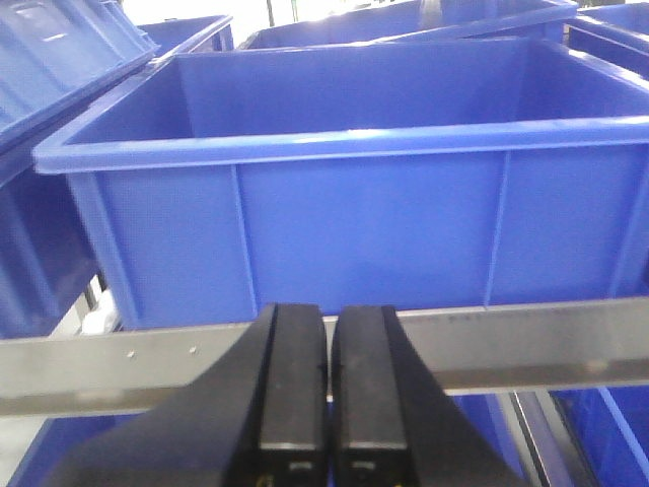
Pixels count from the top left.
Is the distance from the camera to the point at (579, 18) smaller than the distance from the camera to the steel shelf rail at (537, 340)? no
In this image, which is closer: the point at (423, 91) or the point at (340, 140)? point at (340, 140)
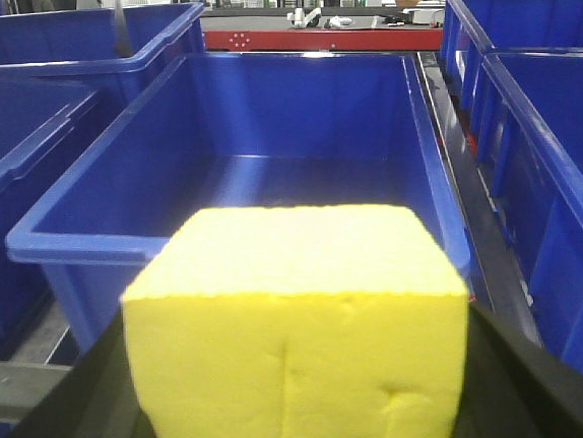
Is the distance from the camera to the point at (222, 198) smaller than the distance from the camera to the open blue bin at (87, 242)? no
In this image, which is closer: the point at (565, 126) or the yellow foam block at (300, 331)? yellow foam block at (300, 331)
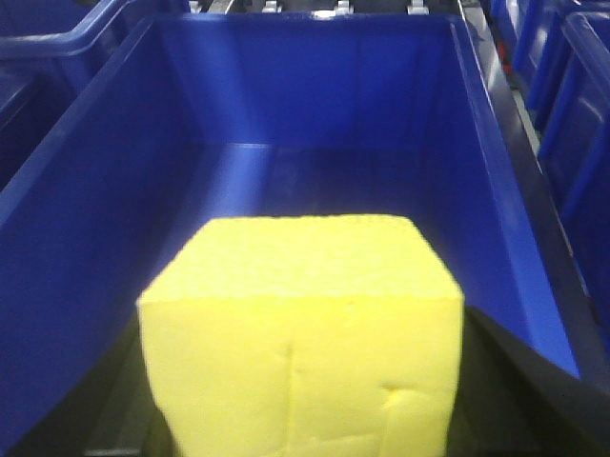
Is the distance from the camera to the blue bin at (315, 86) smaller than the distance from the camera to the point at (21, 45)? no
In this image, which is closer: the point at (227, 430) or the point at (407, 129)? point at (227, 430)
